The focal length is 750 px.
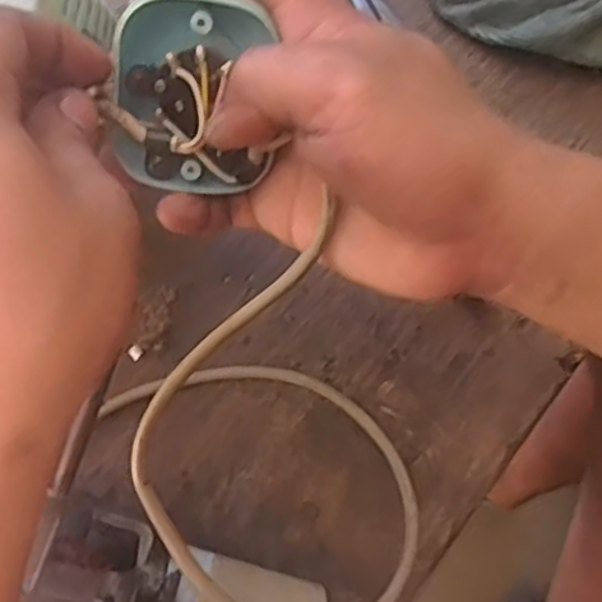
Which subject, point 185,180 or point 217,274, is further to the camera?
point 217,274

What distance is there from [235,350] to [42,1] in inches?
6.91

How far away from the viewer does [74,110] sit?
0.789 feet

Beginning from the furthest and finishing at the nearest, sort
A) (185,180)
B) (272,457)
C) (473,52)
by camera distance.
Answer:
(473,52) > (272,457) > (185,180)

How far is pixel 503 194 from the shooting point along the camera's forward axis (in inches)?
9.29

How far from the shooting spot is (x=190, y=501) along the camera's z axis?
1.148 feet

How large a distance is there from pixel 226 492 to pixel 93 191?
193 mm

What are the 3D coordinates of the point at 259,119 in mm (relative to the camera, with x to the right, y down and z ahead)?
(-13, -58, 237)

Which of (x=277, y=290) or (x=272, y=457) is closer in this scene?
(x=277, y=290)

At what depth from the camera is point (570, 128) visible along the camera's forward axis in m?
0.394

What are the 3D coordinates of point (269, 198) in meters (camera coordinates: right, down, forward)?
(-0.012, -0.039, 0.281)

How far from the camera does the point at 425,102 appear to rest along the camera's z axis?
0.226 metres

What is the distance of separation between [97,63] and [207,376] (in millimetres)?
162

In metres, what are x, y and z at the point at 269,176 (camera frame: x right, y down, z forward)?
(-0.012, -0.047, 0.278)

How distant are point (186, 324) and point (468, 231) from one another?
168 millimetres

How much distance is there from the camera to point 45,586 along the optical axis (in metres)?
0.266

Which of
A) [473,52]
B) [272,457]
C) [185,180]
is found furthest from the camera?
[473,52]

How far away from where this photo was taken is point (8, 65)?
203mm

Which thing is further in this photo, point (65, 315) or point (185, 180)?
point (185, 180)

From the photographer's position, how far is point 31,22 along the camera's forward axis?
219mm

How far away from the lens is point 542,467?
0.672 meters

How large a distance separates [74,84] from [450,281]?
0.143m

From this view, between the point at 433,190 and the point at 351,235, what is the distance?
0.132 feet
